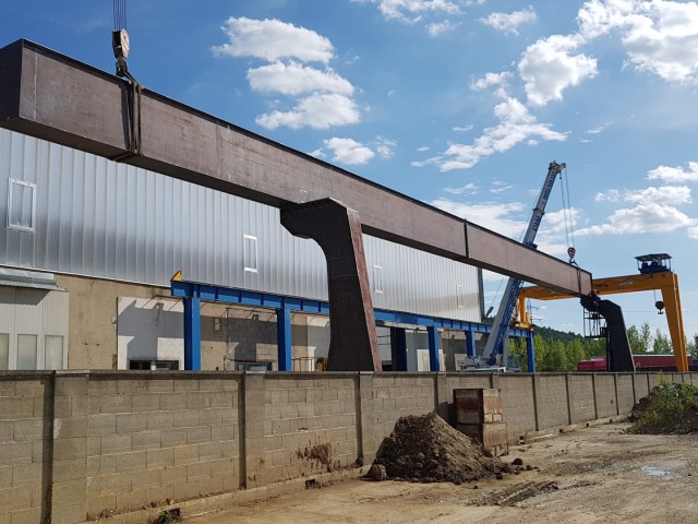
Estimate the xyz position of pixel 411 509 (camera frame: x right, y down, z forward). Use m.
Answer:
(0.89, 3.52, 9.55)

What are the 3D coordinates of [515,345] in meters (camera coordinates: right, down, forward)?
(16.53, 8.29, 66.62)

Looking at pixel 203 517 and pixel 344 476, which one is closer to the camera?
pixel 203 517

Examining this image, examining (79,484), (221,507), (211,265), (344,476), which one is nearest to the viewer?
(79,484)

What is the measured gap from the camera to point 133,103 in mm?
10680

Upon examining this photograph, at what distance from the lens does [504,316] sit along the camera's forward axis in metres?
37.0

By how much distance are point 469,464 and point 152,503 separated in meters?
6.14

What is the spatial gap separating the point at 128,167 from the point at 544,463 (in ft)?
51.2

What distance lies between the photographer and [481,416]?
14820 mm

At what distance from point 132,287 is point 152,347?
6.77 feet

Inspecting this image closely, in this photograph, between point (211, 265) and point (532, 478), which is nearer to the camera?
point (532, 478)

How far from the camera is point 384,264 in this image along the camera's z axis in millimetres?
33656

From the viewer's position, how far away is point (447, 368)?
39188 millimetres

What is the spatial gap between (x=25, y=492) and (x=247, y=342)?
18.5 m

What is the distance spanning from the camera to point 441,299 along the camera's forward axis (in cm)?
3934

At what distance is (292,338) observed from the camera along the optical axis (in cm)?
2775

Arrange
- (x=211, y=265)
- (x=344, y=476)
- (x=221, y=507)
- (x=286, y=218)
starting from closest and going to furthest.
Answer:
1. (x=221, y=507)
2. (x=344, y=476)
3. (x=286, y=218)
4. (x=211, y=265)

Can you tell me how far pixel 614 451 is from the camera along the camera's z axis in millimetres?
16016

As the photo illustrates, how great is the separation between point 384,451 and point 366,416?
91cm

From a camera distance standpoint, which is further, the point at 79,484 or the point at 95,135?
the point at 95,135

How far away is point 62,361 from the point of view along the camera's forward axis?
1914cm

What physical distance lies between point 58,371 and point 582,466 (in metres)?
10.3

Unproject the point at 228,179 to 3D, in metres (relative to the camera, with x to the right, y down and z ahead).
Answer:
(-2.21, -1.51, 12.31)
